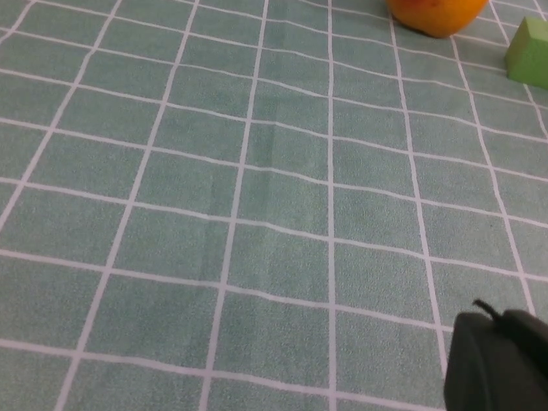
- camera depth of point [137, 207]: 11 inches
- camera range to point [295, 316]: 10 inches
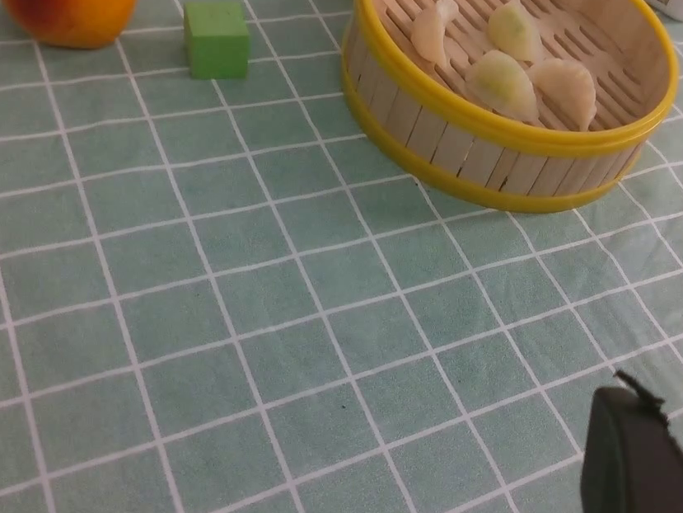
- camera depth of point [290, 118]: 19 inches
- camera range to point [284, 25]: 21 inches
